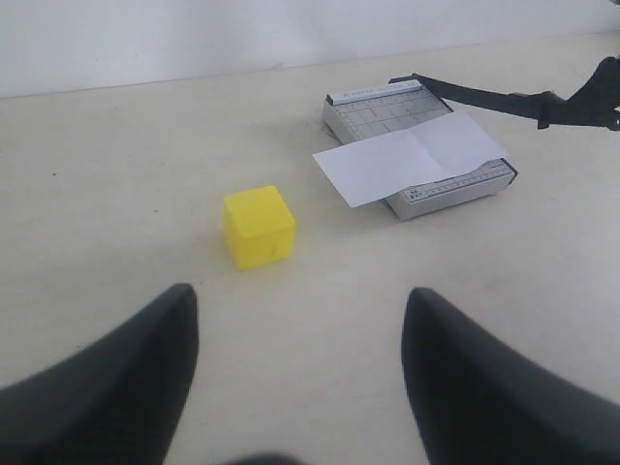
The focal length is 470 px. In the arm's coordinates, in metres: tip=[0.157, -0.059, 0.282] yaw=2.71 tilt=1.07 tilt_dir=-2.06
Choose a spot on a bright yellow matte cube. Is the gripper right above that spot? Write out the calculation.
Bright yellow matte cube: at (259, 222)
Where the gripper would land: below the picture
Error right in the picture ≈ -0.006 m
Error up in the picture ≈ 0.248 m
Picture right, in the arm's axes = (cos(yaw), sin(yaw)) = (cos(2.71), sin(2.71)) = (-0.908, 0.418)
Picture up, in the arm's axes = (-sin(yaw), cos(yaw)) = (-0.418, -0.908)
Move = error right × picture right + error up × picture up = -0.006 × (-0.908, 0.418) + 0.248 × (-0.418, -0.908) = (-0.098, -0.228) m
New position = tip + move = (0.157, -0.059) + (-0.098, -0.228) = (0.059, -0.287) m
Distance to move = √((-0.098)² + (-0.228)²) = 0.248 m
Lined up (within 0.02 m)? 0.248 ≥ 0.02, so no
